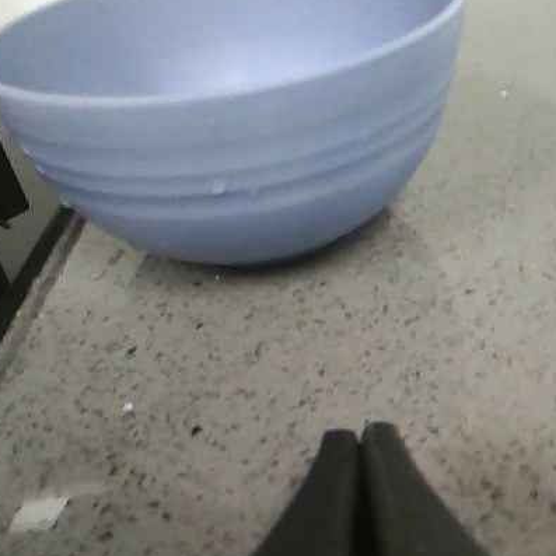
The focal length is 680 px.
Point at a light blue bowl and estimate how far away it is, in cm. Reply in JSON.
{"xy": [227, 102], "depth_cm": 15.6}
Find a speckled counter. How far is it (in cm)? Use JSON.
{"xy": [542, 334], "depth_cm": 19.1}
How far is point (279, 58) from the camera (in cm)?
28.2
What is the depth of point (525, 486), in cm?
15.2
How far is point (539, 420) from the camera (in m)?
0.166
